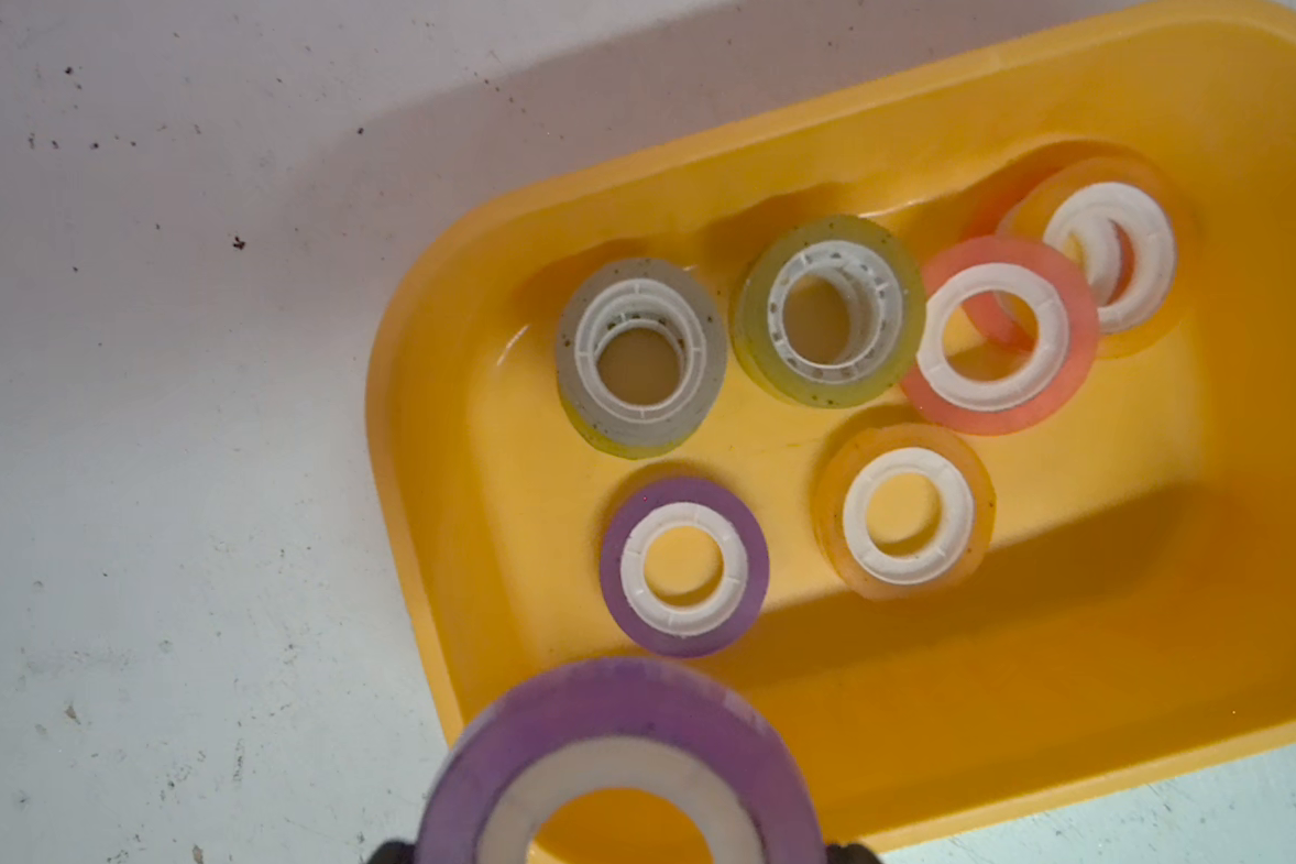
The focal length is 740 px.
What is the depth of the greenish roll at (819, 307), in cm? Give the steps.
True span ≈ 4.9 cm
Opposite edges: (745, 281), (918, 342)
Span in the image = √((918 − 745)² + (342 − 281)²) = 183 px
Distance from the camera = focal length × true span / span in the image = 740 × 4.9 / 183 = 19.8 cm
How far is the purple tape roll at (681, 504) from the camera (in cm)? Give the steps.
True span ≈ 5.3 cm
Opposite edges: (600, 567), (769, 567)
Span in the image = 769 − 600 = 169 px
Distance from the camera = focal length × true span / span in the image = 740 × 5.3 / 169 = 23.2 cm
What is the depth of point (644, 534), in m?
0.235
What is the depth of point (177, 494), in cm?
24.1
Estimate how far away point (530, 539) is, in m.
0.240
